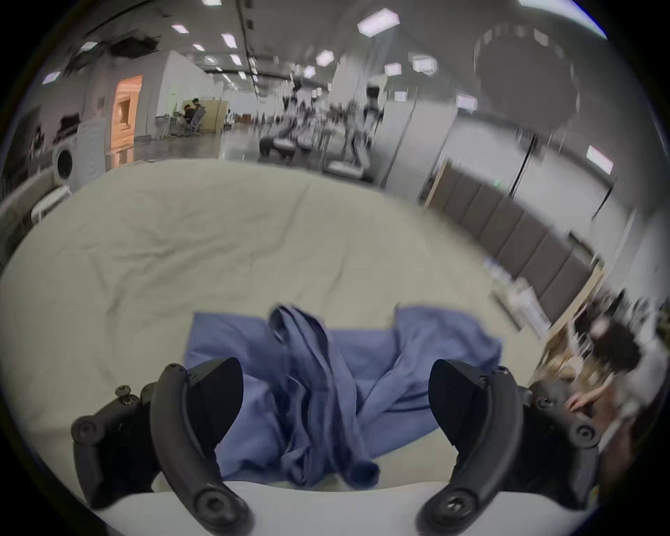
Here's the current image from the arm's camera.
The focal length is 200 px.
Q1. Find the real distance, not the image one, between the surface at (499, 249) and the surface at (282, 222). Answer in a sentence.
A1. My estimate is 1061 mm.

Q2. Please compute the straight-line distance between the surface at (493, 194) and the surface at (465, 283). Tell me briefly.
A2. About 706 mm, straight-line.

Q3. How far does the surface at (465, 283) lie from the point of view of this shot? Tell me briefly.
A3. Approximately 574 mm.

Q4. In terms of distance from the camera, does the surface at (377, 159) exceed the surface at (282, 222)? Reply YES or NO.
A4. YES

Q5. How much distance separates the camera from the surface at (499, 249)? Answer in a sentence.
A5. The depth is 815 mm.

